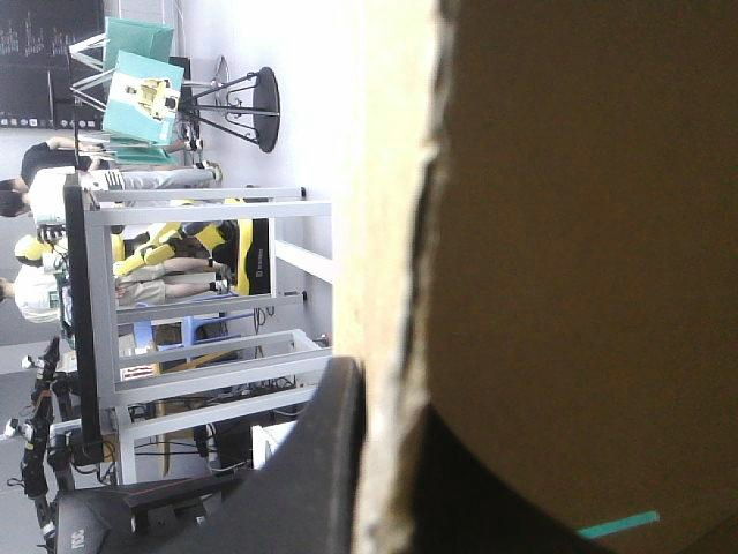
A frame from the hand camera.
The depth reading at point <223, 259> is three hundred twenty-seven centimetres.
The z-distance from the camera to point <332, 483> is seven centimetres.
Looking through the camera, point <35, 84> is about three hundred ninety centimetres away.
